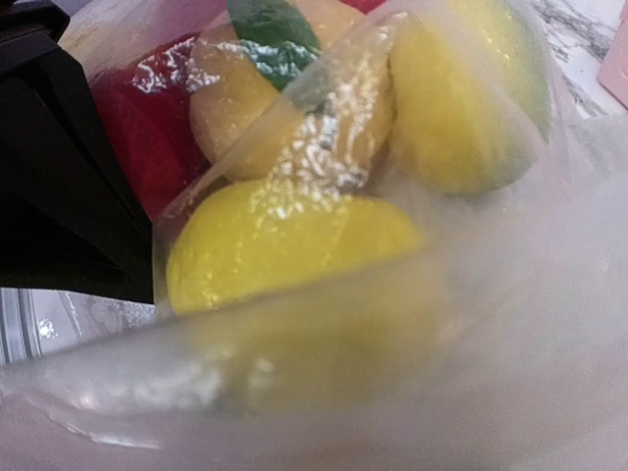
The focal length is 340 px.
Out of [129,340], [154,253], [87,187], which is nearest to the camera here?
[87,187]

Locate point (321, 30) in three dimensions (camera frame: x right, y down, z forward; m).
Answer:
(0.004, -0.056, 0.083)

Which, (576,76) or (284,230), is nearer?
(284,230)

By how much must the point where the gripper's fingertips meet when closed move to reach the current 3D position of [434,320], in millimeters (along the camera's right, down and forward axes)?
(45, -19, 23)

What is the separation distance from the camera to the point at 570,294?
4.20 inches

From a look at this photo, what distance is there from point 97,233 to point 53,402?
12.7 cm

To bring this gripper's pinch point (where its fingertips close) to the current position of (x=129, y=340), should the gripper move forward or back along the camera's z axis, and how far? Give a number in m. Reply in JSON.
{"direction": "forward", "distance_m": 0.037}

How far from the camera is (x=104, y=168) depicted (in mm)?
78

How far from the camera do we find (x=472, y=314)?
0.377 feet

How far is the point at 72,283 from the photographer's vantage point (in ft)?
0.281

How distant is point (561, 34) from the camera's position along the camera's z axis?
15.3 centimetres

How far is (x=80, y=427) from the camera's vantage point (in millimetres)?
120

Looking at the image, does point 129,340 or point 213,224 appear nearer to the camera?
point 213,224

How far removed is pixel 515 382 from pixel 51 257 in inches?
6.46

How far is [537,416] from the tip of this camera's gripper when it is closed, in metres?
0.087

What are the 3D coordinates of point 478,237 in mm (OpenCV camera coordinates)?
(69, 2, 124)

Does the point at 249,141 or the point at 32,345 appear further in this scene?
the point at 32,345

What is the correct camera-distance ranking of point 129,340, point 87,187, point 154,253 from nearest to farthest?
point 87,187 → point 154,253 → point 129,340

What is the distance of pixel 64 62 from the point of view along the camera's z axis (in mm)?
69

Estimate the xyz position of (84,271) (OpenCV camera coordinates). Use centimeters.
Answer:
(-6.8, 1.2, 8.8)

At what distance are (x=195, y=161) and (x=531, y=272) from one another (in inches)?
5.09

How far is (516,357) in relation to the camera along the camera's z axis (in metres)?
0.104

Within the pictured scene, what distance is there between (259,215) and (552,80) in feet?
0.596

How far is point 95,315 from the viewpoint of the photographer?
0.145 metres

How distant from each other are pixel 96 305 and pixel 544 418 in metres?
0.207

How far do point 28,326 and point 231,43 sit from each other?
198 millimetres

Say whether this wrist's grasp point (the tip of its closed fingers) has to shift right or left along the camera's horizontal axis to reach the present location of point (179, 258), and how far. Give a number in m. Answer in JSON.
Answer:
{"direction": "left", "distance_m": 0.035}
